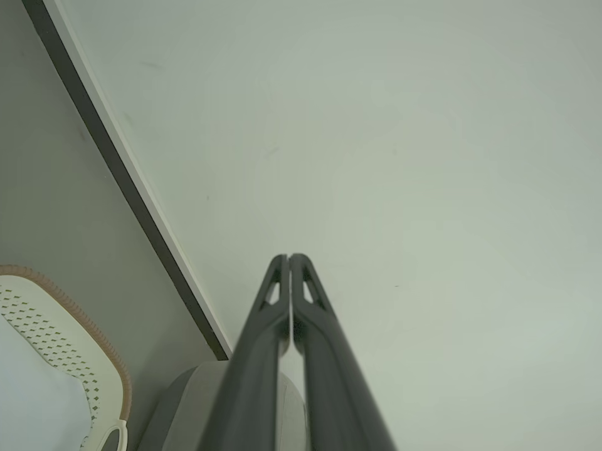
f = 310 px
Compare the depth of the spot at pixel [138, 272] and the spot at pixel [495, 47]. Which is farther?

spot at pixel [138, 272]

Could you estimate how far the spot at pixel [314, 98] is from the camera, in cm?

58.4

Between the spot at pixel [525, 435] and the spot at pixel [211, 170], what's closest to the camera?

spot at pixel [211, 170]

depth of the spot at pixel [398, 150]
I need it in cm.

62.4

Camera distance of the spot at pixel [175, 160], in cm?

65.9

